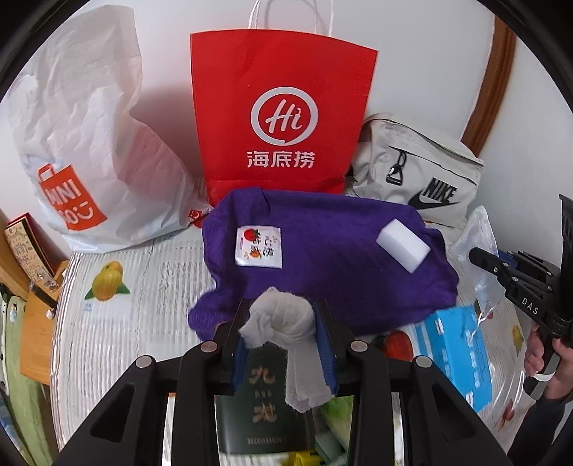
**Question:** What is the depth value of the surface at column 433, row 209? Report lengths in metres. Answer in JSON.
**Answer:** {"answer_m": 0.362}

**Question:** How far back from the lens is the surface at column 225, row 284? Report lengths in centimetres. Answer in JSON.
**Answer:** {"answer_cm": 22.8}

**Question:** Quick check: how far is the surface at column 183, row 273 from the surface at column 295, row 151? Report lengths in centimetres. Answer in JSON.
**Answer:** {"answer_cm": 22.5}

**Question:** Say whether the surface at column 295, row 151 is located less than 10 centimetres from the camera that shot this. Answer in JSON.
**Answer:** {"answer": false}

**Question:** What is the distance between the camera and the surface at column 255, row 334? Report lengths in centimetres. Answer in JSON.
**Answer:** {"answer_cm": 9.3}

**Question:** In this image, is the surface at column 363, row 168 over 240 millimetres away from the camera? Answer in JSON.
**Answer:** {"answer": true}

